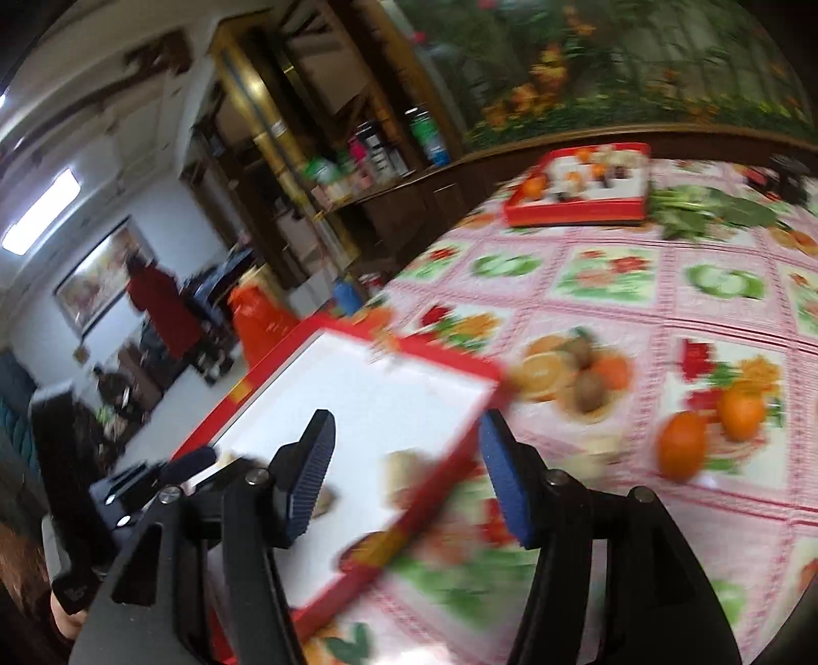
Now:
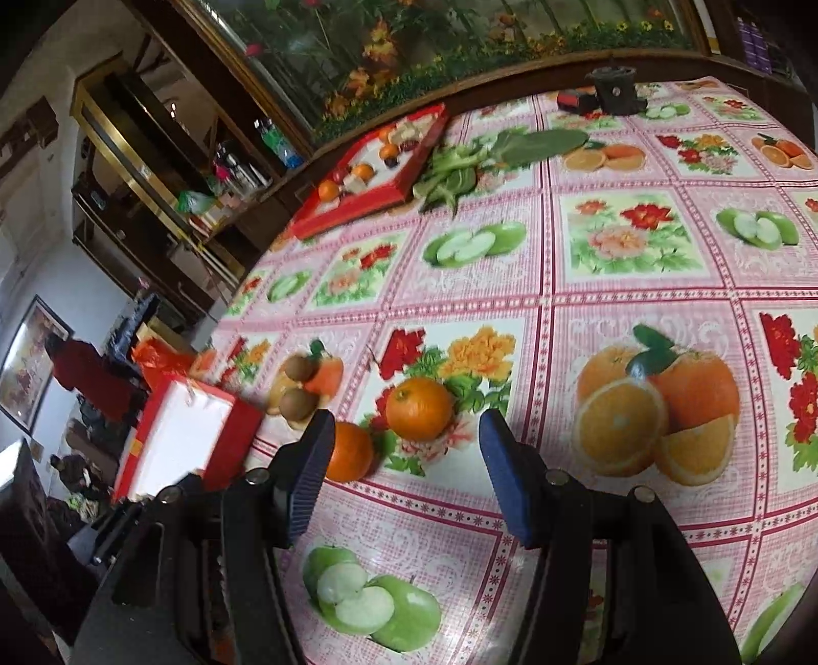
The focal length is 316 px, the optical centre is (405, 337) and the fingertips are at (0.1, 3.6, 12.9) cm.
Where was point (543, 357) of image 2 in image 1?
[798, 386]
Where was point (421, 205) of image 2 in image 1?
[660, 231]
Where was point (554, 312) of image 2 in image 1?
[797, 354]
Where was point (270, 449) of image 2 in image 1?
[534, 438]
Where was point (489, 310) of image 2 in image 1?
[758, 341]
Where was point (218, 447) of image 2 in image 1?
[473, 423]
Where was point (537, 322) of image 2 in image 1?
[789, 358]
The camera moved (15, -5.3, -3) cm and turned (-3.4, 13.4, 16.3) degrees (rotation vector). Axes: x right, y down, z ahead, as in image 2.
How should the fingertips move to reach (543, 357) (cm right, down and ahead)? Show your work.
Match in image 1: (798, 386)
Lens distortion: too large to triangulate
Estimated depth: about 15.3 cm
Right of the camera: about 7.2 cm
Down from the camera: about 1.0 cm
From the fingertips = (right, down, depth) - fingertips = (7.2, 1.0, 15.3) - (0.1, 3.6, 12.9) = (7.1, -2.6, 2.4) cm
Between the fingers? no
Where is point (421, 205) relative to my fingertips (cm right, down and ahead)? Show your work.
Match in image 1: (660, 231)
Lens distortion: too large to triangulate
Estimated depth: about 31.8 cm
Right of the camera: about 1.7 cm
Down from the camera: about -14.2 cm
From the fingertips = (right, down, depth) - fingertips = (1.7, -14.2, 31.8) - (0.1, 3.6, 12.9) = (1.6, -17.8, 18.9) cm
Between the fingers? no
